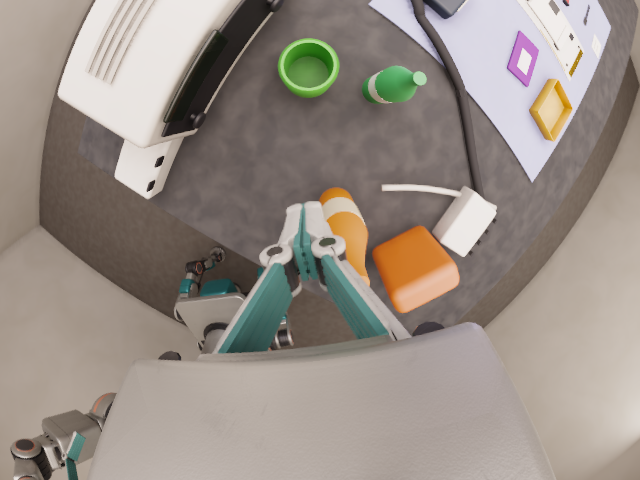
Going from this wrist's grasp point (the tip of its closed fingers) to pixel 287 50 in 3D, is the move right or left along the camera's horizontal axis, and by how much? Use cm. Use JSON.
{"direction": "left", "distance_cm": 3.5}

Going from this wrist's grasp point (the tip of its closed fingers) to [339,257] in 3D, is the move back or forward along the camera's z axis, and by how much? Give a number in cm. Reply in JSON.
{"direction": "back", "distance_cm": 5.1}

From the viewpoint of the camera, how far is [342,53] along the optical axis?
35.6 cm

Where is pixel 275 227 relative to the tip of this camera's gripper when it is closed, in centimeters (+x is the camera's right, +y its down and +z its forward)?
(-8.1, -1.7, 33.7)

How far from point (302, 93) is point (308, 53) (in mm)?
97

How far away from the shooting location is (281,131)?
0.420 meters

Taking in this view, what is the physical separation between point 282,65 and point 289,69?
0.093m

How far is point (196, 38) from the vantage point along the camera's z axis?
197mm

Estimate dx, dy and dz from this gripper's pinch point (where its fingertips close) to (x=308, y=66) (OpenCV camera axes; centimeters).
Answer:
(-1.0, -28.4, 18.7)

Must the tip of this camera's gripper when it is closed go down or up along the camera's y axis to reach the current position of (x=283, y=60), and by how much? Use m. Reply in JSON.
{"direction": "up", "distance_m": 0.234}

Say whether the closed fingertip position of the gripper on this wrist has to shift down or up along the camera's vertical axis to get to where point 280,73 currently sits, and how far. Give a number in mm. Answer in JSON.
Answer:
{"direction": "up", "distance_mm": 218}

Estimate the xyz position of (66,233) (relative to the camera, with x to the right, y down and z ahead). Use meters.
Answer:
(-1.918, -0.049, 1.238)

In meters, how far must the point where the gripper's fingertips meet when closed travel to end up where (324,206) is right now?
0.252

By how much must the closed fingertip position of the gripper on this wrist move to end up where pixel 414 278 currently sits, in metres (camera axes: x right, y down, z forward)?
(0.166, 0.072, 0.226)

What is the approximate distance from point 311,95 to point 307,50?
2.99 inches

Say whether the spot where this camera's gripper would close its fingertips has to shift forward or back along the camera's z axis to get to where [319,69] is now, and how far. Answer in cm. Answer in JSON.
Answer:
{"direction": "forward", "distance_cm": 19.1}

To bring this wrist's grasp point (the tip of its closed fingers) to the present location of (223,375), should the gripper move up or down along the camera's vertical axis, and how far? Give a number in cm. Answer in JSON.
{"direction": "down", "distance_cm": 3.9}

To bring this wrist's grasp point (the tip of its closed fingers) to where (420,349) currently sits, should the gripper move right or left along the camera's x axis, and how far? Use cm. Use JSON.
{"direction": "right", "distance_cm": 3.0}

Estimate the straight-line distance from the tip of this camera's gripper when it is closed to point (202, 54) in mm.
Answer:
242

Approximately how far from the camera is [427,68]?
36.7 centimetres
